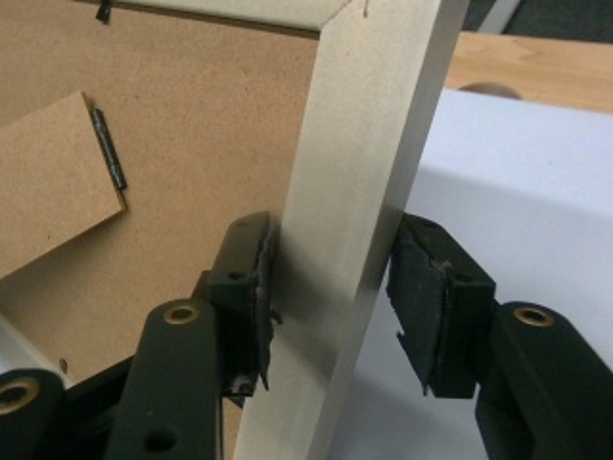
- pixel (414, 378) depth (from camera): 7 in
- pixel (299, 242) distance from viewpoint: 4 in
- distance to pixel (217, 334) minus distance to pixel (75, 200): -4 in
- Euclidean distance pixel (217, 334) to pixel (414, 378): 6 in
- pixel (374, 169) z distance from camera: 3 in
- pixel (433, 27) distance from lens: 3 in
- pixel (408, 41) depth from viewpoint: 3 in
